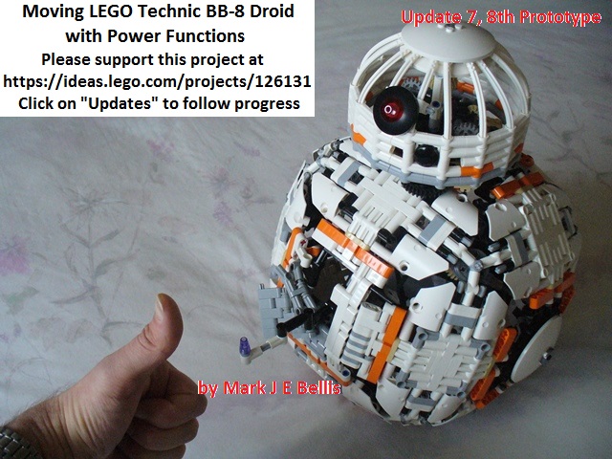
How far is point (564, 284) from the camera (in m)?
0.522
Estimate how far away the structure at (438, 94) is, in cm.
48.0
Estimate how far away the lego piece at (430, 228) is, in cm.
46.8
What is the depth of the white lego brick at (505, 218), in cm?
47.8
